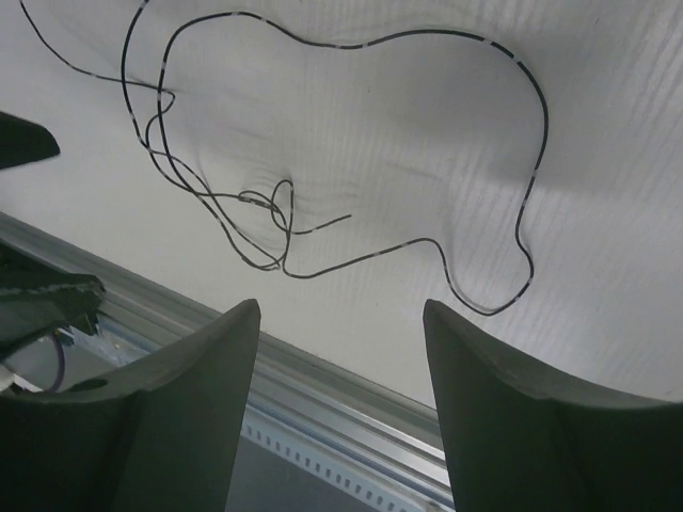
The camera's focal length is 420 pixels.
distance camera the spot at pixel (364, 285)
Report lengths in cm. 25.0 centimetres
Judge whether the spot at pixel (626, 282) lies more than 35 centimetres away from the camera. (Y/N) N
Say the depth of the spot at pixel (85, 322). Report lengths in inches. 17.3 inches
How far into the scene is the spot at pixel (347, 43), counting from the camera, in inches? 7.1 inches
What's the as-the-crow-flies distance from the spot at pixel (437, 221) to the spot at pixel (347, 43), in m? 0.091 metres
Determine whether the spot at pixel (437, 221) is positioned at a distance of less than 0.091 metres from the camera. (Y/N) N
